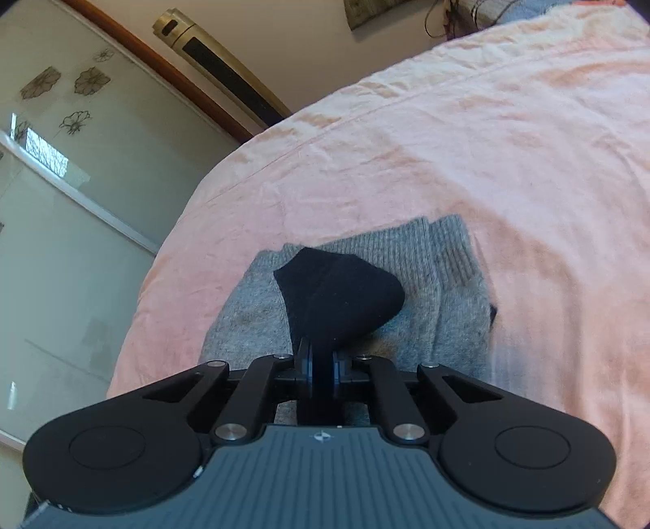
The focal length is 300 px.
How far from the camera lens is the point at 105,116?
0.809 m

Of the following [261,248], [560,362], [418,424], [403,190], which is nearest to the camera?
[418,424]

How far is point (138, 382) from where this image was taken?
0.404 metres

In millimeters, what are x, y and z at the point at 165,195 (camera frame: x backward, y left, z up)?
(-1006, 589, 290)

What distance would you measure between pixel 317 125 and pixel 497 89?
0.280 m

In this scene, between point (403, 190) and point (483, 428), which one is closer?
point (483, 428)

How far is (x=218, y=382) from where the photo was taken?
79 mm

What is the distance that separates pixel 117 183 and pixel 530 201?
1.112 m

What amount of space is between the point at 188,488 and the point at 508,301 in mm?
168

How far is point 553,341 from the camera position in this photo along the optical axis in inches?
4.68

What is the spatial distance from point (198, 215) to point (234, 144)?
94.5 centimetres

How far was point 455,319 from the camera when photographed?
0.135 meters

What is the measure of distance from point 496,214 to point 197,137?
4.412 ft

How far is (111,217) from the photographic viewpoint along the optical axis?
2.548 ft

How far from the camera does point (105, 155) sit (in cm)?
80.7

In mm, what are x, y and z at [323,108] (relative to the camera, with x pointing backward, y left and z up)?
(-462, -2, 280)

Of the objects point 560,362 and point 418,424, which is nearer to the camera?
point 418,424

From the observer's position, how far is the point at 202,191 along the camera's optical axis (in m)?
0.664

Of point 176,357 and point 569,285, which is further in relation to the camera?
point 176,357

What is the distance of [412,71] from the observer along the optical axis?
13.84 inches

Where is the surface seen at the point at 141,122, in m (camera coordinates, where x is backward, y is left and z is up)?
(-0.948, 0.728, 0.602)

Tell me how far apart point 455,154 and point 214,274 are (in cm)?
32.7

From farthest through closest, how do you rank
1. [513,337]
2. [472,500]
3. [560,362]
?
1. [513,337]
2. [560,362]
3. [472,500]
